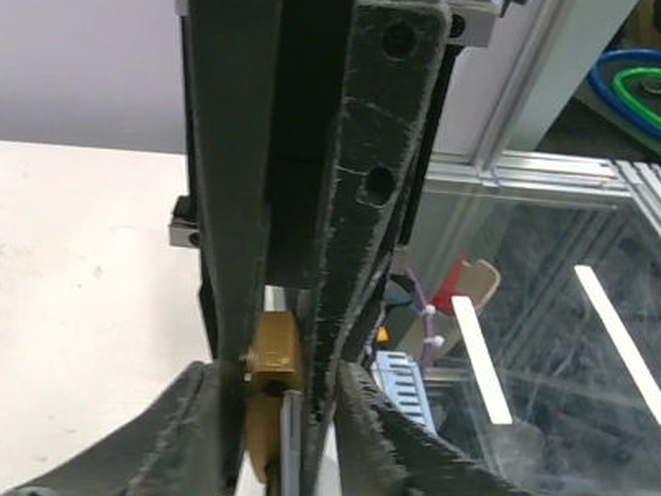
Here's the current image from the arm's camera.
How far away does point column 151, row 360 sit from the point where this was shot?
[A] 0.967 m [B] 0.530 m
[B] 0.530 m
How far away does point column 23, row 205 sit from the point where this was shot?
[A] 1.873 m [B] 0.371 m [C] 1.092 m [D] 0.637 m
[D] 0.637 m
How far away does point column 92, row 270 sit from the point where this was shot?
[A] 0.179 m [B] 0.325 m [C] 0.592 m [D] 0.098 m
[C] 0.592 m
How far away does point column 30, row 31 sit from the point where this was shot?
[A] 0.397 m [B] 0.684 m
[B] 0.684 m
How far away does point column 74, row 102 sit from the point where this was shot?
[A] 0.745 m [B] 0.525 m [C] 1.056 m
[A] 0.745 m
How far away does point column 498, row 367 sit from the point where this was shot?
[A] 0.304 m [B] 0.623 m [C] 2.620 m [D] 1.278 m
[B] 0.623 m
